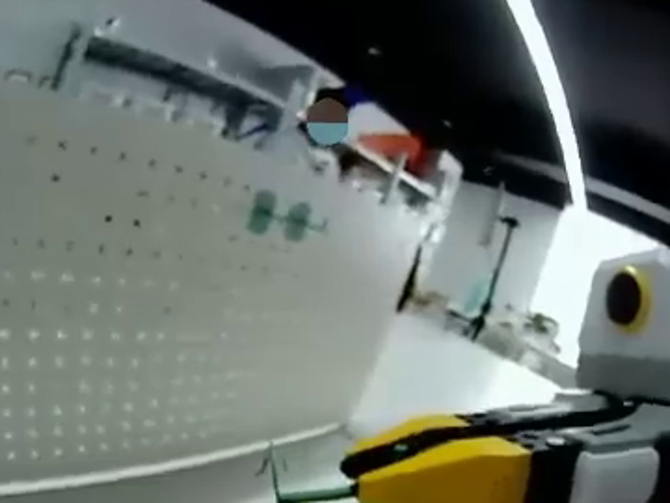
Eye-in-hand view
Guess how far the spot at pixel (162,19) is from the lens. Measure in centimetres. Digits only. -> 237.3
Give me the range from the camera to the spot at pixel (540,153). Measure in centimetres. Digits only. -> 440.0
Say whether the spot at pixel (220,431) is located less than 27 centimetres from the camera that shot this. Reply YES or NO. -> NO.
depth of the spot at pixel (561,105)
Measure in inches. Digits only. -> 104.0
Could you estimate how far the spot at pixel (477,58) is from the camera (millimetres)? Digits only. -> 3041
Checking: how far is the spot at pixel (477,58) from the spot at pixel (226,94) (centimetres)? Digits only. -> 213.0
